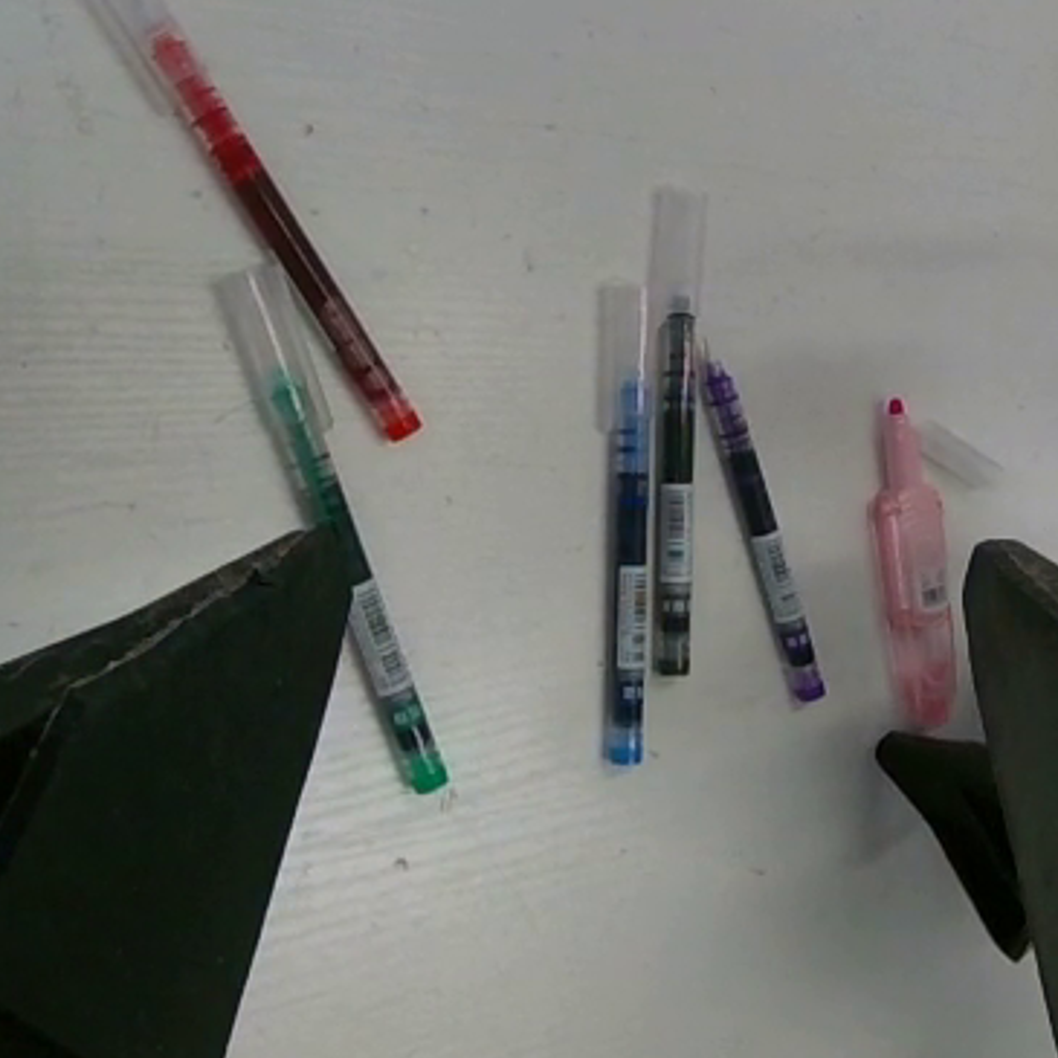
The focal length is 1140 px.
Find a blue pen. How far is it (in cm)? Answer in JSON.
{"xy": [618, 305], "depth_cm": 34.6}
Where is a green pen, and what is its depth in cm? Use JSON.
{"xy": [259, 305], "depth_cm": 28.2}
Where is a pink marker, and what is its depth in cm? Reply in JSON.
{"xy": [908, 511], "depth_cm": 40.6}
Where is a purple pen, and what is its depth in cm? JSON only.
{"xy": [717, 381], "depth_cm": 36.0}
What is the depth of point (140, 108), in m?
0.272
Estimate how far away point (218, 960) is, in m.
0.113
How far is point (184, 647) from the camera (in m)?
0.105
